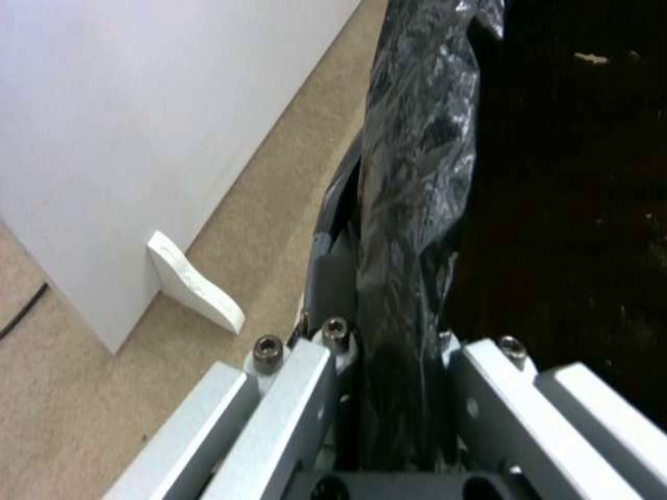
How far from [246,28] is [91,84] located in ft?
0.906

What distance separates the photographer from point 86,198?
1.223ft

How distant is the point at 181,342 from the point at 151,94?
27.6 centimetres

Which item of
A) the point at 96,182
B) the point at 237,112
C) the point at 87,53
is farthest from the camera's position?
the point at 237,112

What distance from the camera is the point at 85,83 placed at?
0.335 metres

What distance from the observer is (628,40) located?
145 millimetres

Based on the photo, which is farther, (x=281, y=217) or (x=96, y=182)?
(x=281, y=217)

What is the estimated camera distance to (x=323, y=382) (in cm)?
8.3

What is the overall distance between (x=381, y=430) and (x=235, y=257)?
549mm

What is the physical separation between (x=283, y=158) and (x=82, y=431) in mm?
484

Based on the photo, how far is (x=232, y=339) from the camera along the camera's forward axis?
21.16 inches

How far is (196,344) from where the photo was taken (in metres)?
0.528

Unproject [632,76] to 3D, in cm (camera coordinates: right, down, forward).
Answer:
(13.6, -5.9, 15.3)

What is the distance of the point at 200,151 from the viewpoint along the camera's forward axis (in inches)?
21.02

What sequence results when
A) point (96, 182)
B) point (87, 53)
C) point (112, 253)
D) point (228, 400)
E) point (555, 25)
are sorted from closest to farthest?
point (228, 400)
point (555, 25)
point (87, 53)
point (96, 182)
point (112, 253)

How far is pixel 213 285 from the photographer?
52.2 centimetres

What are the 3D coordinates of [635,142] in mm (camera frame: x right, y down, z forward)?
(153, -41, 170)

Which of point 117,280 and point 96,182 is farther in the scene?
point 117,280

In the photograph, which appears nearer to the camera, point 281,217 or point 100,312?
point 100,312

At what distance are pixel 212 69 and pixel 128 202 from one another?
0.192 meters

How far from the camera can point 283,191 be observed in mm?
682

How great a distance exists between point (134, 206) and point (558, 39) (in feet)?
1.519

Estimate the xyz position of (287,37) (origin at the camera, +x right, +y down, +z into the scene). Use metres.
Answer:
(-0.091, -0.324, 0.690)
